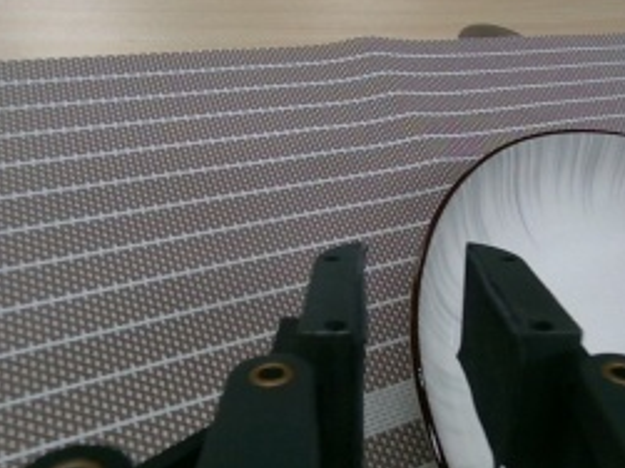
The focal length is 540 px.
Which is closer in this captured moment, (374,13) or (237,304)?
(237,304)

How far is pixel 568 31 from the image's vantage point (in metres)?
0.296

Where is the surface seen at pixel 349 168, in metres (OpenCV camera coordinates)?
(0.014, -0.024, 0.202)

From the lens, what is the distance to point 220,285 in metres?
0.165

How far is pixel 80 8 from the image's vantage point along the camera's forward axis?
0.765 feet

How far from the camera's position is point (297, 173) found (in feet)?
0.644

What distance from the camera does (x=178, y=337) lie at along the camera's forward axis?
0.153 metres

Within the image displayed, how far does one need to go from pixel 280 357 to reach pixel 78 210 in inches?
4.71

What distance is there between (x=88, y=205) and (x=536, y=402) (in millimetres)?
150

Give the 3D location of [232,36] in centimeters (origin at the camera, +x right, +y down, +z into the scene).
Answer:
(-3.3, -8.4, 23.9)

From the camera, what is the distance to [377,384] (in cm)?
15.2

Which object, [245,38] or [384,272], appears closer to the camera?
[384,272]

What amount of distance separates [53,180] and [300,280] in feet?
0.273

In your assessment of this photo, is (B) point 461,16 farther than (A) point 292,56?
Yes

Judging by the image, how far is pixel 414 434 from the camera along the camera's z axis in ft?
0.473

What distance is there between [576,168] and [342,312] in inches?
5.40

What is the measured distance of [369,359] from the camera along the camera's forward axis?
15.6 cm

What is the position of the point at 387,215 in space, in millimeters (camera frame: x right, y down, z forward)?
(27, -7, 191)

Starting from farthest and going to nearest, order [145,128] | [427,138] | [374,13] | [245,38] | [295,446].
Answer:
[374,13], [245,38], [427,138], [145,128], [295,446]

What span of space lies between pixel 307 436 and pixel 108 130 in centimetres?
16.1

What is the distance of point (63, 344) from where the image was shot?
14.8cm

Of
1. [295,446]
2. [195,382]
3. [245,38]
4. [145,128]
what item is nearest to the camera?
[295,446]

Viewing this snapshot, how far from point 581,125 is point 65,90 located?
0.216 meters
